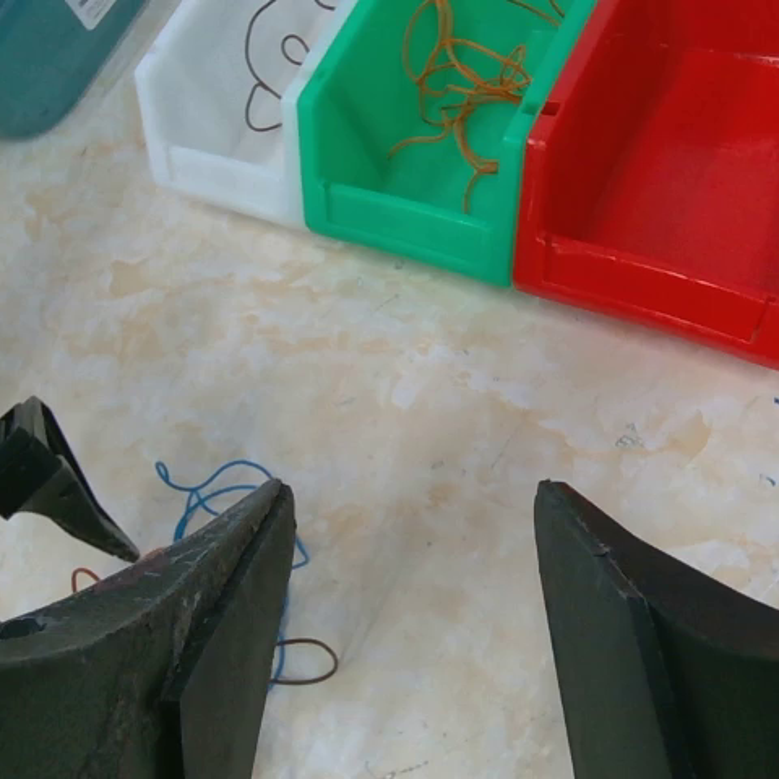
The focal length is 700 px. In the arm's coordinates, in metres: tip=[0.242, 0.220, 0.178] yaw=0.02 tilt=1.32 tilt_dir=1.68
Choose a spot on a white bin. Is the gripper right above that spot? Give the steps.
White bin: pixel (226, 68)
Where the gripper would land: (552, 605)
Error right in the picture: about -0.166 m
Error up in the picture: about 0.310 m
Picture right, in the arm's axes = (cos(yaw), sin(yaw)) = (cos(0.02), sin(0.02)) = (1.000, 0.020)
Picture up, in the arm's axes = (-sin(yaw), cos(yaw)) = (-0.020, 1.000)
Move = error right * picture right + error up * picture up = -0.166 * (1.000, 0.020) + 0.310 * (-0.020, 1.000) = (-0.172, 0.307) m
New position = tip + move = (0.242, 0.220) + (-0.172, 0.307) = (0.070, 0.527) m
Length of the move = sqrt((-0.172)^2 + 0.307^2) = 0.352 m
Lined up (within 0.02 m)? 0.352 >= 0.02, so no
